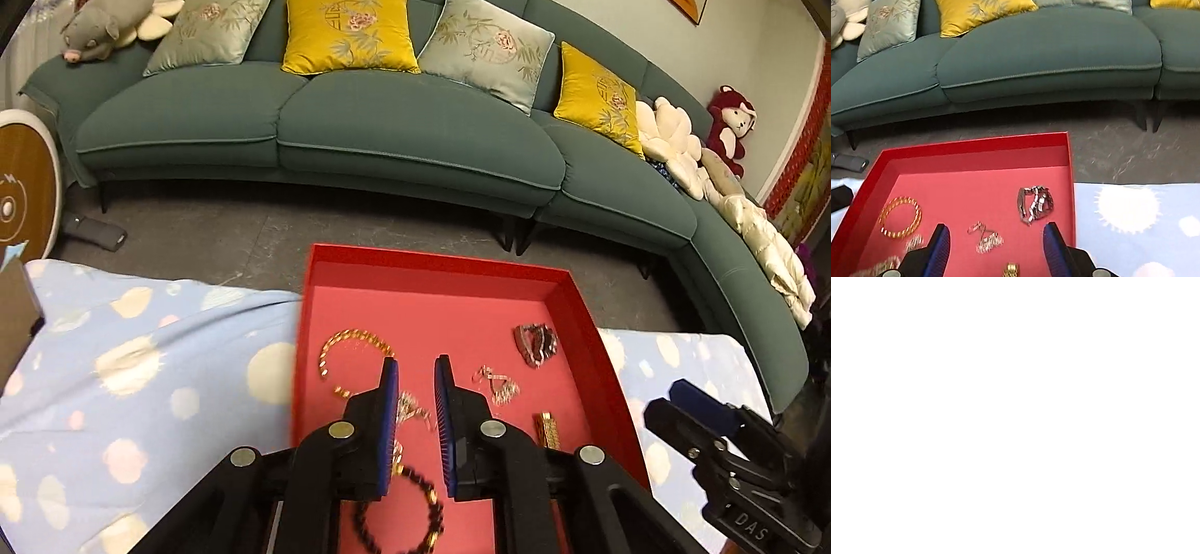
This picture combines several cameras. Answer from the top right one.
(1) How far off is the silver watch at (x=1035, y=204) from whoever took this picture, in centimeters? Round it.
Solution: Approx. 23 cm.
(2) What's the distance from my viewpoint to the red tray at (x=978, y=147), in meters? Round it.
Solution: Approx. 0.28 m.
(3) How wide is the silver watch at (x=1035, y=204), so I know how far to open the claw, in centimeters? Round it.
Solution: Approx. 4 cm.
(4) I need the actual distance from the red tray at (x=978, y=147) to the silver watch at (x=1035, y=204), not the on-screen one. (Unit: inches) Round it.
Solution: Approx. 4 in.
